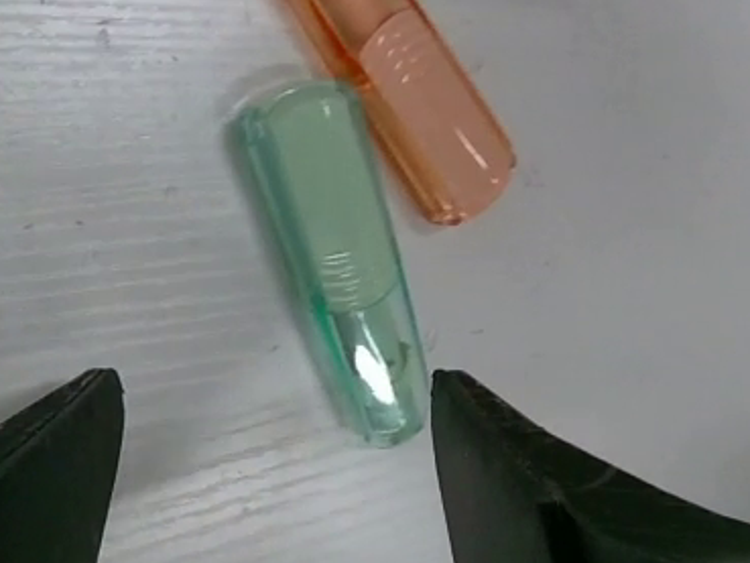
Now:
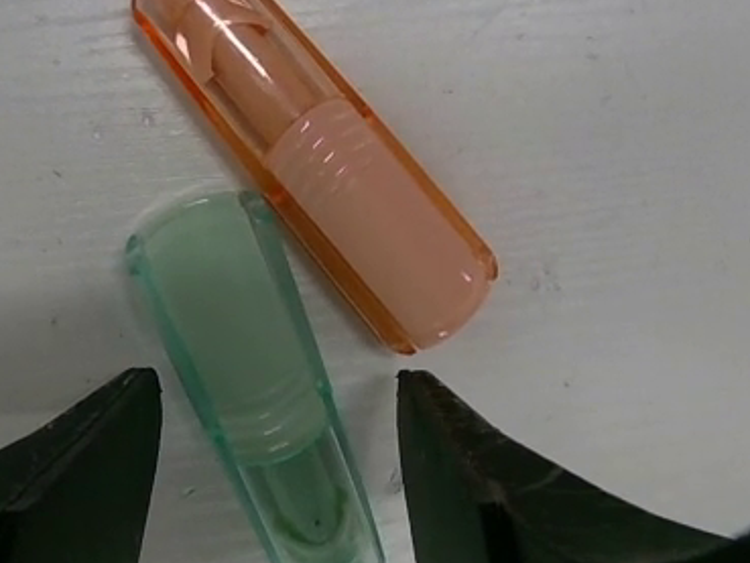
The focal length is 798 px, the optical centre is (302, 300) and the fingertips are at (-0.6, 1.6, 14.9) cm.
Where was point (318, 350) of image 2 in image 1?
[391, 222]
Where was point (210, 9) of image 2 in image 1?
out of view
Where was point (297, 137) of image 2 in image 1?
[381, 39]
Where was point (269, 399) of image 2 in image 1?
[352, 257]
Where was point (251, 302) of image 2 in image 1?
[346, 173]
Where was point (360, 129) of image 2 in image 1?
[425, 37]
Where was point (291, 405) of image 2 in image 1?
[369, 265]
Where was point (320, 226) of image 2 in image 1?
[396, 114]
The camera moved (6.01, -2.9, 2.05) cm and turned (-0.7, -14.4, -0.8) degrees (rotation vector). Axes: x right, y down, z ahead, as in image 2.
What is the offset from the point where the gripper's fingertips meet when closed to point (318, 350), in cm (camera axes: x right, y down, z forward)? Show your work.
Same point in image 1: (391, 222)
Lens distortion: small
Without the rotation = (391, 222) rotated by (0.7, 14.4, 0.8) degrees = (606, 210)
Shift in x = 606 - 318 = 288 px
Pixels from centre = 606 - 302 = 304 px
Depth = (focal length * move right - pixels from centre * move ahead) / shift = (798 * 6.01 - 304 * 2.05) / 288 = (4795.98 - 623.2) / 288 = 4172.78 / 288 = 14.5 cm
Right of the camera = (x - centre x) * depth / focal length = (318 - 302) * 14.5 / 798 = 0.3 cm
Down from the camera = (y - centre y) * depth / focal length = (350 - 300) * 14.5 / 798 = 0.9 cm
From the fingertips = (right, down, depth) - fingertips = (0.3, 0.9, 14.5) - (-0.6, 1.6, 14.9) = (0.9, -0.7, -0.4) cm
Between the fingers? yes
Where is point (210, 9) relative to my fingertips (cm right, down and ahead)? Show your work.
Same point in image 1: out of view, so can't triangulate
Estimated depth: about 13.5 cm
Right of the camera = (x - centre x) * depth / focal length = (210 - 302) * 13.5 / 798 = -1.6 cm
Down from the camera = (y - centre y) * depth / focal length = (9 - 300) * 13.5 / 798 = -4.9 cm
From the fingertips = (right, down, depth) - fingertips = (-1.6, -4.9, 13.5) - (-0.6, 1.6, 14.9) = (-1.0, -6.5, -1.4) cm
Between the fingers? no
